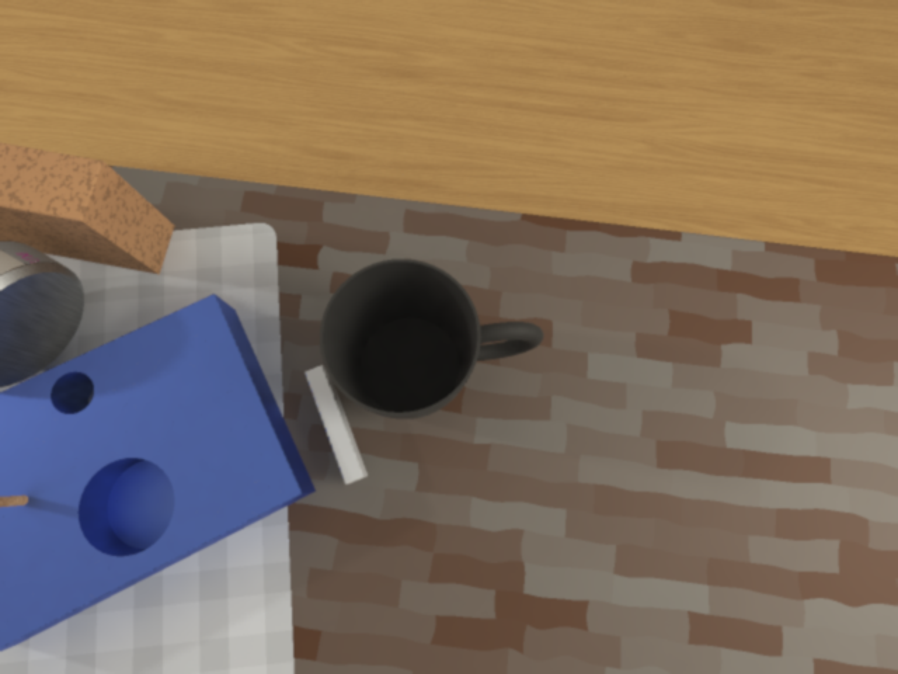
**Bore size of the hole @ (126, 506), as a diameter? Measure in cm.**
5.3

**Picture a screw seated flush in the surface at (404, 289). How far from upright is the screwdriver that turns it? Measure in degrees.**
86

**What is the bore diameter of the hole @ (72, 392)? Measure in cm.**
2.5

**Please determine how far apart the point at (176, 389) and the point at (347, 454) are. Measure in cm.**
10.7

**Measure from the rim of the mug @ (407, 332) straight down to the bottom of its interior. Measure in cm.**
9.0

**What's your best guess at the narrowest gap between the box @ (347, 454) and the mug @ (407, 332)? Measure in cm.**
1.4

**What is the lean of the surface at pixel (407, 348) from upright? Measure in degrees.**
90

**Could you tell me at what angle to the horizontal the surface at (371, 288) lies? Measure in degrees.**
87

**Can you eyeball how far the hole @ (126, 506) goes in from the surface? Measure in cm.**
2.9

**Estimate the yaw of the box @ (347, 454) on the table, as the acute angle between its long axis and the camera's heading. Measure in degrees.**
26

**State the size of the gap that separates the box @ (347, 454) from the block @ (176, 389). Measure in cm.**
2.2

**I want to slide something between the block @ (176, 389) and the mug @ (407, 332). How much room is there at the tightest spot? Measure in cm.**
5.0

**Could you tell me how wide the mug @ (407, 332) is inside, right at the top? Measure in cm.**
7.8

